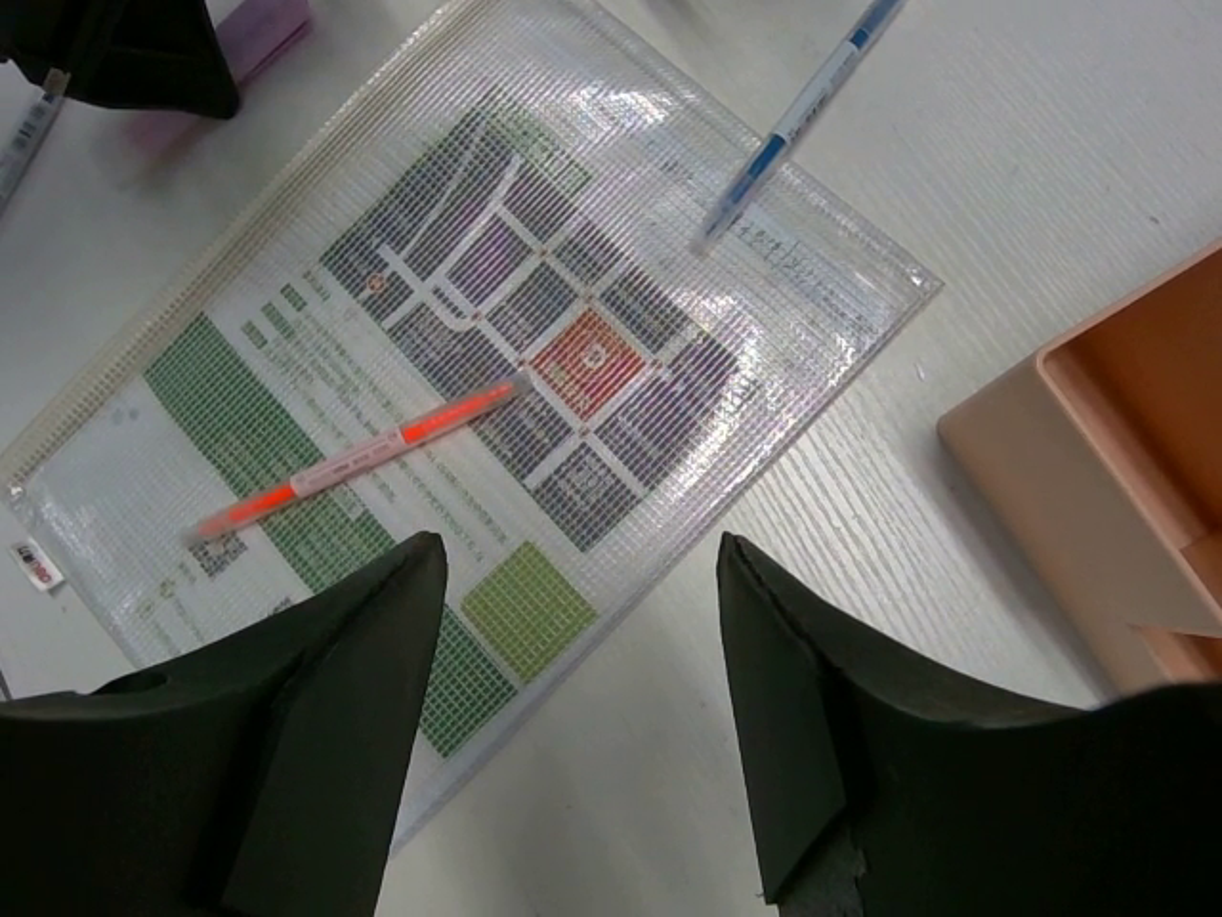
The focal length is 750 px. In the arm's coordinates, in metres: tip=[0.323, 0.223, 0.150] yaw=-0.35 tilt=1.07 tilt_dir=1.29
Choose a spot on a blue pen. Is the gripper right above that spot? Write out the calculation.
Blue pen: at (812, 100)
Where the gripper would land: (637, 578)
Offset right in the picture: about 0.069 m
Offset up in the picture: about 0.185 m
Picture right, in the arm's axes = (cos(yaw), sin(yaw)) = (cos(-0.35), sin(-0.35)) = (0.939, -0.343)
Picture up, in the arm's axes = (-sin(yaw), cos(yaw)) = (0.343, 0.939)
Move = offset right * picture right + offset up * picture up = 0.069 * (0.939, -0.343) + 0.185 * (0.343, 0.939) = (0.128, 0.150) m
Goal = tip + move = (0.323, 0.223) + (0.128, 0.150) = (0.451, 0.373) m
Length of the move = sqrt(0.128^2 + 0.150^2) = 0.197 m
Lined up (within 0.02 m)? 0.197 >= 0.02, so no
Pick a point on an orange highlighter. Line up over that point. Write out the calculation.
Orange highlighter: at (461, 411)
Where the gripper would land: (637, 578)
Offset right in the picture: about -0.069 m
Offset up in the picture: about 0.063 m
Picture right, in the arm's axes = (cos(yaw), sin(yaw)) = (cos(-0.35), sin(-0.35)) = (0.939, -0.343)
Picture up, in the arm's axes = (-sin(yaw), cos(yaw)) = (0.343, 0.939)
Move = offset right * picture right + offset up * picture up = -0.069 * (0.939, -0.343) + 0.063 * (0.343, 0.939) = (-0.043, 0.083) m
Goal = tip + move = (0.323, 0.223) + (-0.043, 0.083) = (0.280, 0.306) m
Length of the move = sqrt((-0.043)^2 + 0.083^2) = 0.093 m
Lined up before the move (within 0.02 m)? 0.093 >= 0.02, so no
